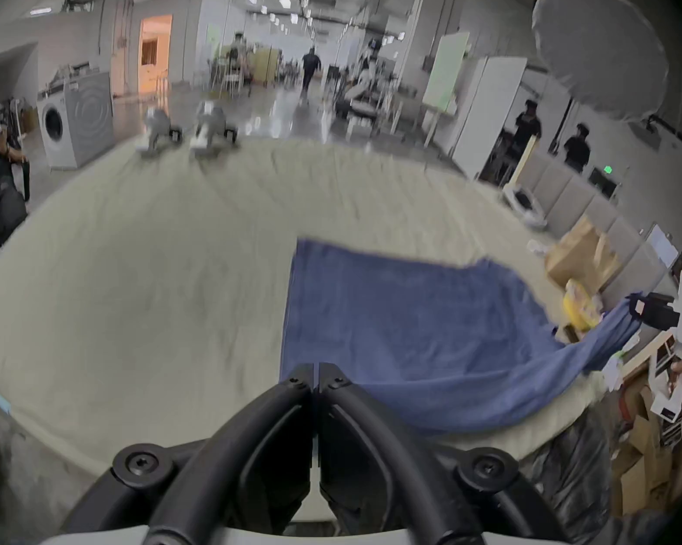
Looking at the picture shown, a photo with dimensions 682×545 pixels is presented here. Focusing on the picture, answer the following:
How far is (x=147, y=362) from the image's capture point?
23.5cm

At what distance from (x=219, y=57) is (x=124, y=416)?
23.266 feet

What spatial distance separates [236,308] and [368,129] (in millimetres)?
3520

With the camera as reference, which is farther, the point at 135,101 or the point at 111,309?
the point at 135,101

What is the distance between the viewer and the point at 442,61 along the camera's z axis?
2.940m

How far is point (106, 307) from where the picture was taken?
0.256m

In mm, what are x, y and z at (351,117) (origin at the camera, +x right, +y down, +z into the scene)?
(219, -2430, 3373)

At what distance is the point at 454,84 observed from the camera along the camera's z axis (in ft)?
9.121

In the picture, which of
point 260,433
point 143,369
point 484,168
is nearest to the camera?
point 260,433

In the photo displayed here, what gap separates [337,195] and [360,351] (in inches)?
17.38

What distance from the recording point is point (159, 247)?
0.365 m

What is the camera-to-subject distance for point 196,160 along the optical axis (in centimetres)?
62.3

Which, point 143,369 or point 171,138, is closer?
point 143,369

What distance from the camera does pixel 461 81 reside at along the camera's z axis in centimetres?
287.3

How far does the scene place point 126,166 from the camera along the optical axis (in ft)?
1.727

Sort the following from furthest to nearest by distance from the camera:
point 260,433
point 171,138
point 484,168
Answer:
1. point 484,168
2. point 171,138
3. point 260,433

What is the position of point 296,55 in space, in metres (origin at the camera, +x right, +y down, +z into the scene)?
(-1.009, -5.593, 4.651)

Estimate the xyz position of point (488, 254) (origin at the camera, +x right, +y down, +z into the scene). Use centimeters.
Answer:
(42.8, -4.8, 63.9)

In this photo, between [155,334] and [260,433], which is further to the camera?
[155,334]

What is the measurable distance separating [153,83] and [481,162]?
752.1 centimetres

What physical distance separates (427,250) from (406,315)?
0.220 meters

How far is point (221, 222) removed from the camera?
17.73 inches

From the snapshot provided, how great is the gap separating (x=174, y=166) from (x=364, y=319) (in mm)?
686
